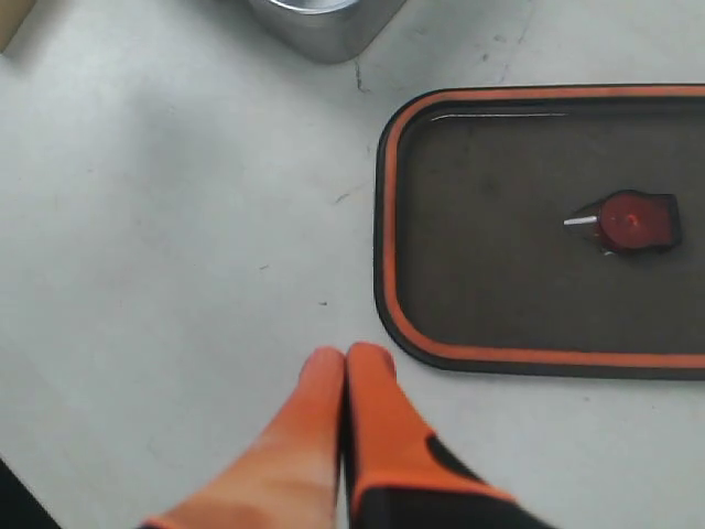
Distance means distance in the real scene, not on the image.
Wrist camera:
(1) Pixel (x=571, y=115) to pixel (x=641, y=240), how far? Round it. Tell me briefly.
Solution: From pixel (x=571, y=115) to pixel (x=641, y=240) it is 0.08 meters.
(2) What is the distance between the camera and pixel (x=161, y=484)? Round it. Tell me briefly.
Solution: Pixel (x=161, y=484) has a depth from the camera of 0.27 meters.
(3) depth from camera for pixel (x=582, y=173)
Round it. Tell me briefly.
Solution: The depth of pixel (x=582, y=173) is 0.29 meters.
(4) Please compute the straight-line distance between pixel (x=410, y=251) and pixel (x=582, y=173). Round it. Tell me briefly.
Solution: Going straight from pixel (x=410, y=251) to pixel (x=582, y=173) covers 0.10 meters.
